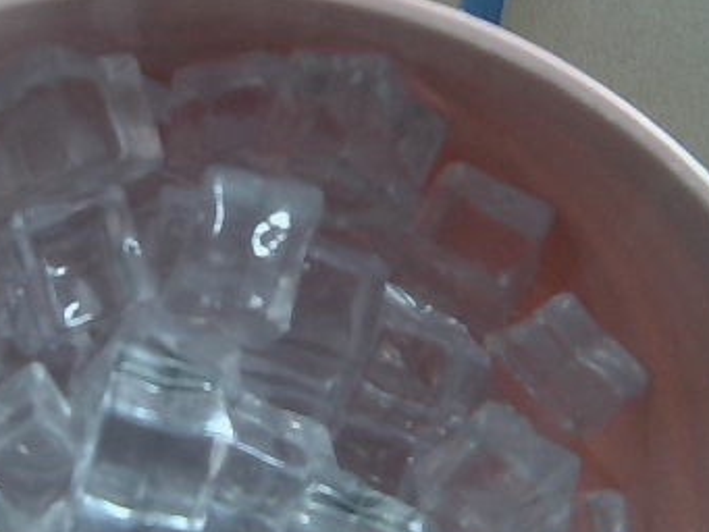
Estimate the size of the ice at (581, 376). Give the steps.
True size ≈ 2.3 cm
Opposite edges: (531, 315), (613, 415)
Size in pixels = √((613 − 531)² + (415 − 315)²) = 129 px
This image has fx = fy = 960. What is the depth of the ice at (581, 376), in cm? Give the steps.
Depth = focal length × true size / size in pixels = 960 × 2.3 / 129 = 17.1 cm
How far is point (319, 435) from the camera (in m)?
0.18
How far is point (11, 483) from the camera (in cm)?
16.5
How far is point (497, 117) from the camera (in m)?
0.15
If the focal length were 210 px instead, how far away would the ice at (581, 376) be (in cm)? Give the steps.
Depth = focal length × true size / size in pixels = 210 × 2.3 / 129 = 3.7 cm
